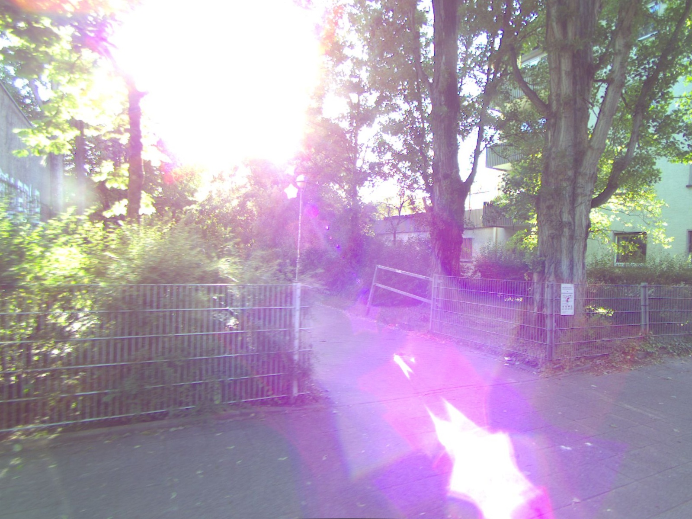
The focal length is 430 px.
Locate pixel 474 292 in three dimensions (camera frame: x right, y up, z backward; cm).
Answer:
(402, -100, -1330)

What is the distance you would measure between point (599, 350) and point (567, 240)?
1955mm

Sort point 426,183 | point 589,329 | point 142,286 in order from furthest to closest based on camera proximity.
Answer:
point 426,183 > point 589,329 > point 142,286

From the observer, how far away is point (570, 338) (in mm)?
6335

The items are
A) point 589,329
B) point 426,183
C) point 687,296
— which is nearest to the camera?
point 589,329

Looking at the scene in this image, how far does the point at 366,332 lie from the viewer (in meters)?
7.65

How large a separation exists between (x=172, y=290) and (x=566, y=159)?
667cm

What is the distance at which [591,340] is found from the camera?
6644 mm

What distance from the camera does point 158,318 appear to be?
3.64 meters

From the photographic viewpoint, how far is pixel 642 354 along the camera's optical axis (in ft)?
21.4

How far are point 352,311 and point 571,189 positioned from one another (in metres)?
5.19

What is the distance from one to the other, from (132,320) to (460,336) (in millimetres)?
5474

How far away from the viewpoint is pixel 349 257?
43.3 feet

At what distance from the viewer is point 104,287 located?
3382 millimetres

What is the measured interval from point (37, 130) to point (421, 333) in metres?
8.09

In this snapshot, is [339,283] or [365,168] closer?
[365,168]

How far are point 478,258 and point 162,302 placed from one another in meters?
10.7

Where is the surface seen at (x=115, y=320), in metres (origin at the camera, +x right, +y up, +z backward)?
(-1.81, -0.46, -3.36)

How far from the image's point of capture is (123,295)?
343cm

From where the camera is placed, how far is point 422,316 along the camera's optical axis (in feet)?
31.2

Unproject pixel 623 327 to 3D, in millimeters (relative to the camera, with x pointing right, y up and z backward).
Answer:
(5442, -1281, -8299)

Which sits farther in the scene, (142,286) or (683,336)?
(683,336)

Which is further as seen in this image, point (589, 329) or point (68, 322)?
point (589, 329)
